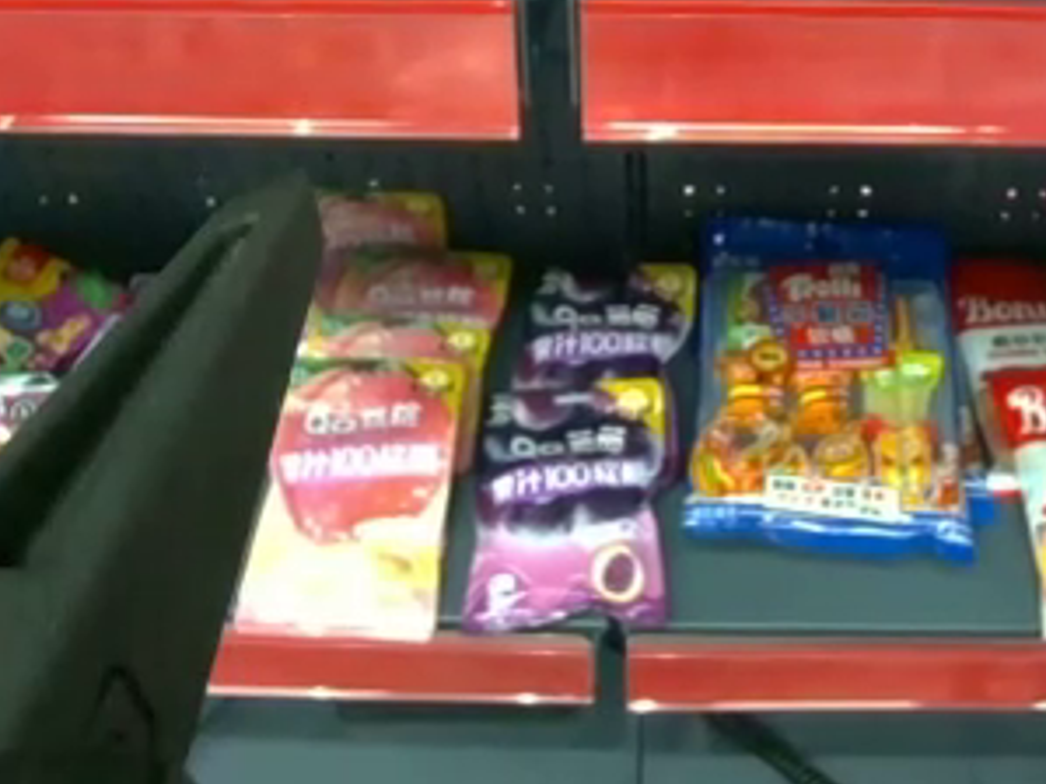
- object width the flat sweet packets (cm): 15
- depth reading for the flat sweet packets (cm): 65
